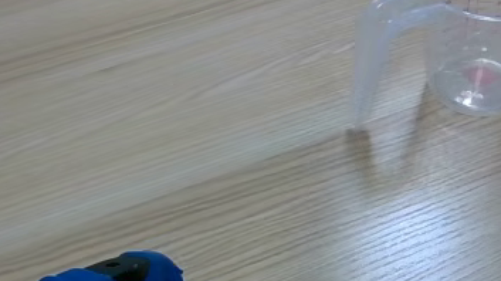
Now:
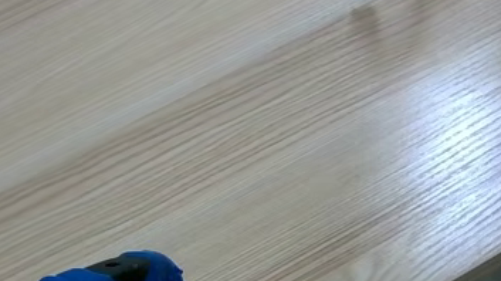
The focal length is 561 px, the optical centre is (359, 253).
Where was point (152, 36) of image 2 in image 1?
[139, 122]
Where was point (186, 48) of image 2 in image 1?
[173, 142]
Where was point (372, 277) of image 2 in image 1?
out of view
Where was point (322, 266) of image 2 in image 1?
out of view
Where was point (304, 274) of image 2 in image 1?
out of view
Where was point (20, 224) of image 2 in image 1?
out of view
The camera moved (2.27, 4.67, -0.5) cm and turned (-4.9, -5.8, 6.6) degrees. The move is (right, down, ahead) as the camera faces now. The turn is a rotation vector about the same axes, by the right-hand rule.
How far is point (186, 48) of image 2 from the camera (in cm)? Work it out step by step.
Match in image 1: (173, 142)
Lens distortion: small
Without the rotation = (173, 142) rotated by (4.9, 5.8, -6.6) degrees = (217, 114)
Shift in y = 114 - 48 = 66 px
Pixels from centre = 114 - 253 = -139 px
Depth = (focal length · move down - pixels from centre · move ahead) / shift = (561 · 4.67 - (-139) · (-0.5)) / 66 = (2619.87 - 69.5) / 66 = 2550.37 / 66 = 38.6 cm
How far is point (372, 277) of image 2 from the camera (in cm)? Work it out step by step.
Match in image 1: out of view, so can't triangulate
Depth ≈ 27.8 cm
